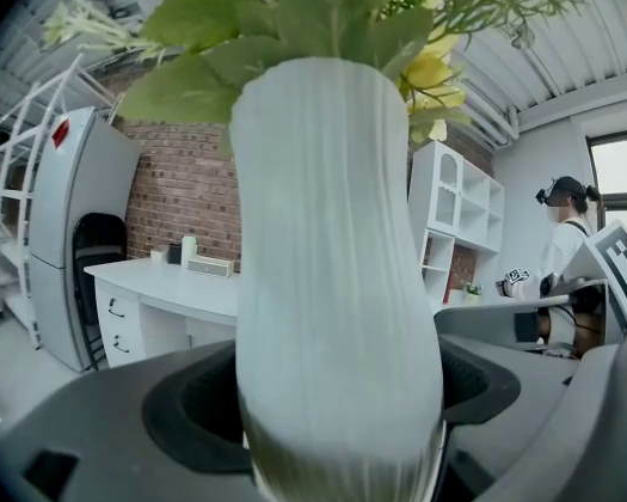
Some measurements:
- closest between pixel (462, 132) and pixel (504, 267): pixel (504, 267)
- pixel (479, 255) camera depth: 142.8 cm
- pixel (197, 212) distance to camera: 119.1 cm
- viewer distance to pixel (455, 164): 106.5 cm
